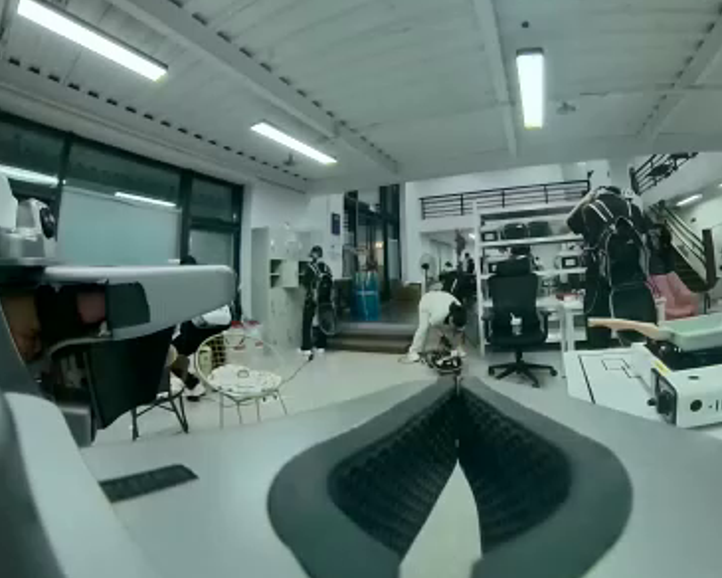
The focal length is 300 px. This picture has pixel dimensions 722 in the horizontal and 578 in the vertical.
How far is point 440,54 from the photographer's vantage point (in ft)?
6.991

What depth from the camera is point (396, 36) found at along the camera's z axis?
1975mm

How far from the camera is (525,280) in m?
2.925

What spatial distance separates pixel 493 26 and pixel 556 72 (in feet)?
4.121

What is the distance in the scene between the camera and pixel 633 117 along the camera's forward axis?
2.430 metres

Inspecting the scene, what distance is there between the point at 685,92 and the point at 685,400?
3634 mm

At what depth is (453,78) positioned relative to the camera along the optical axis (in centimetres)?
245.7

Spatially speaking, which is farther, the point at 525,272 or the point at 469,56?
the point at 525,272

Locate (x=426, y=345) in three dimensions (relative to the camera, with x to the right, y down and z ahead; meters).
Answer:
(0.912, 0.837, 4.330)

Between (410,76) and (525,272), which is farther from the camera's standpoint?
(525,272)

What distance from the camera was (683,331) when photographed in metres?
0.485

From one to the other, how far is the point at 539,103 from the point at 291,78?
2540 millimetres

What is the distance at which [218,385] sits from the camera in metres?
2.023

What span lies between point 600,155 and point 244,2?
16.122 feet

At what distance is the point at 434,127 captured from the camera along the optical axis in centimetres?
361.6

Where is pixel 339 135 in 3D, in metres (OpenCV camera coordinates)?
(-0.373, -1.971, 3.687)

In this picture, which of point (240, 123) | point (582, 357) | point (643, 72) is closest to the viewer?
point (582, 357)

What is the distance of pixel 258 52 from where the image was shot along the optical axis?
2.310 metres

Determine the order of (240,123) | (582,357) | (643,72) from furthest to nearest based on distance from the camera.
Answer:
(240,123) > (643,72) > (582,357)

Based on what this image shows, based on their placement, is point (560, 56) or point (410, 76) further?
point (410, 76)

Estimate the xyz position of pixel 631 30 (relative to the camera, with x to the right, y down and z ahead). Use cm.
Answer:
(210.5, -212.1, 118.3)

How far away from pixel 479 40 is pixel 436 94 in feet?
3.136

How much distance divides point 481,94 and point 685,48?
224.2cm
